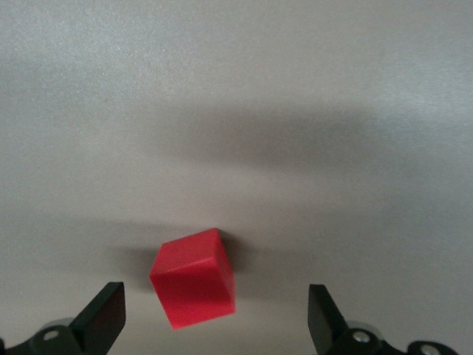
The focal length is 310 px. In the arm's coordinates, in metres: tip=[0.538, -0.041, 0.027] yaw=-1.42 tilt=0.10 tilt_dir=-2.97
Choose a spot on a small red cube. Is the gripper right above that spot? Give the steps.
Small red cube: at (192, 280)
Spot straight below the gripper: (217, 303)
Offset right in the image ≈ -0.011 m
Offset up in the image ≈ 0.018 m
Image right, in the arm's axes = (cos(yaw), sin(yaw)) = (cos(-1.42), sin(-1.42)) = (0.150, -0.989)
Image up, in the arm's axes = (-sin(yaw), cos(yaw)) = (0.989, 0.150)
Move = offset right × image right + offset up × image up = -0.011 × (0.150, -0.989) + 0.018 × (0.989, 0.150) = (0.016, 0.014) m
Target = tip + move = (0.538, -0.041) + (0.016, 0.014) = (0.554, -0.027) m
Length of the move = √(0.016² + 0.014²) = 0.021 m
Lined up (within 0.02 m)? 0.021 ≥ 0.02, so no
